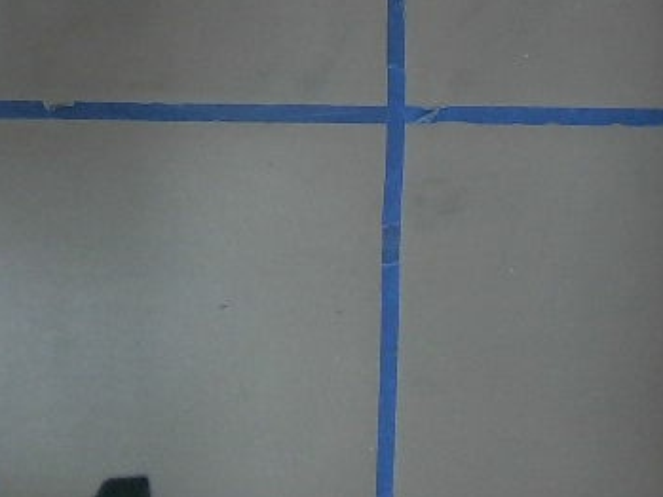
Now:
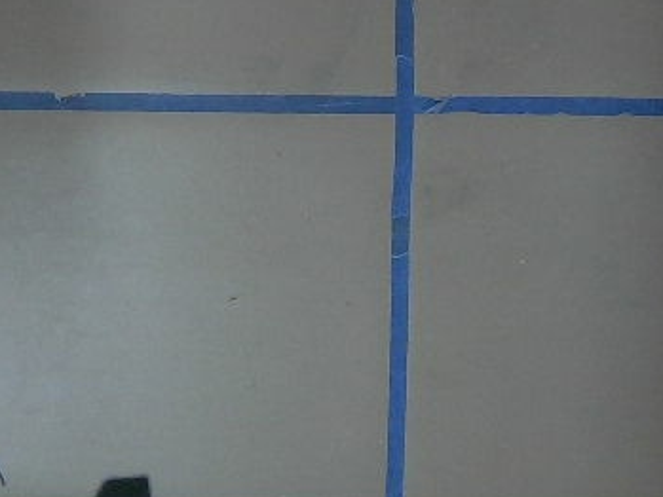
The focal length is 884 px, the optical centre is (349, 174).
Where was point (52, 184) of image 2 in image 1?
[41, 193]
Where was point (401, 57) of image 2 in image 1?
[392, 67]
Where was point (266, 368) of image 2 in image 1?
[257, 377]
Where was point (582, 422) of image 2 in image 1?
[570, 429]
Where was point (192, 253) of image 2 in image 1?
[182, 262]
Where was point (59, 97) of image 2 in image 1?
[48, 106]
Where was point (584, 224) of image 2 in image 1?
[574, 234]
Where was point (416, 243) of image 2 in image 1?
[407, 253]
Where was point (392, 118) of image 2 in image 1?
[383, 128]
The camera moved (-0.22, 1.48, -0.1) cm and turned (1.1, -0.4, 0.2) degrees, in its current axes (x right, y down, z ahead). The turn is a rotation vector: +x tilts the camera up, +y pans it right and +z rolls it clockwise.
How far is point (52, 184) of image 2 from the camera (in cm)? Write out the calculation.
Same point in image 1: (41, 193)
Lens distortion: small
With the camera's turn undone = (41, 193) rotated by (-1.1, 0.4, -0.2) degrees = (48, 211)
Parallax in y = 211 − 184 = 27 px
Pixels from centre = 211 − 174 = 37 px
Depth = (focal length × move down − pixels from centre × move ahead) ÷ parallax = (884 × 1.48 − 37 × (-0.1)) ÷ 27 = (1308.32 − (-3.7)) ÷ 27 = 1312.02 ÷ 27 = 48.6 cm
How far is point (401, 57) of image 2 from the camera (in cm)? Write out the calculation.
Same point in image 1: (392, 67)
Lens distortion: small
With the camera's turn undone = (392, 67) rotated by (-1.1, 0.4, -0.2) degrees = (398, 84)
Parallax in y = 84 − 57 = 27 px
Pixels from centre = 84 − 174 = -90 px
Depth = (focal length × move down − pixels from centre × move ahead) ÷ parallax = (884 × 1.48 − (-90) × (-0.1)) ÷ 27 = (1308.32 − 9) ÷ 27 = 1299.32 ÷ 27 = 48.1 cm
